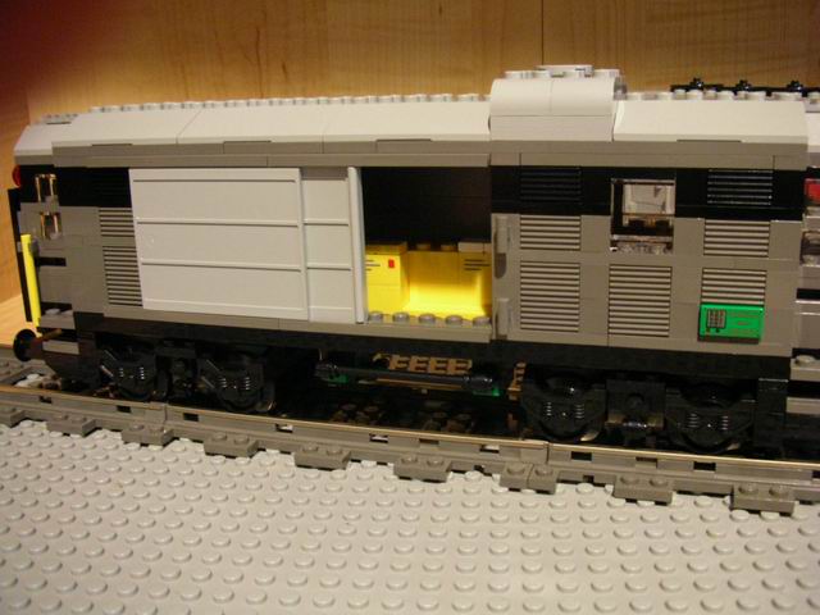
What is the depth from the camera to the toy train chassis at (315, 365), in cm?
27.3
